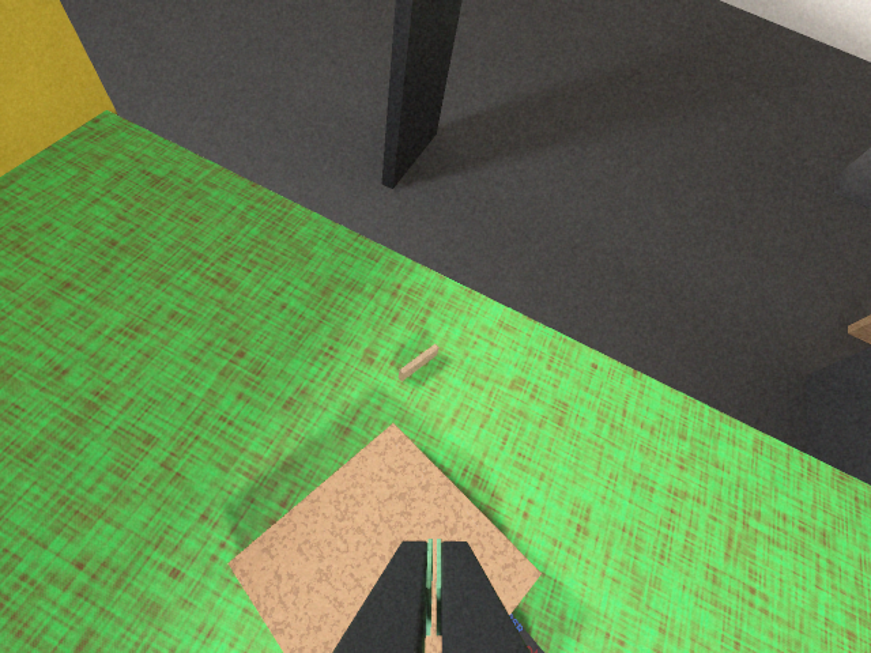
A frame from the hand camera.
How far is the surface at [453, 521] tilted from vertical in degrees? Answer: 79
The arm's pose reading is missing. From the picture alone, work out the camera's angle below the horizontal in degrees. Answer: 59
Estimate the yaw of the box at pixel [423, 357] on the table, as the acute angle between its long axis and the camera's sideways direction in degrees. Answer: 42
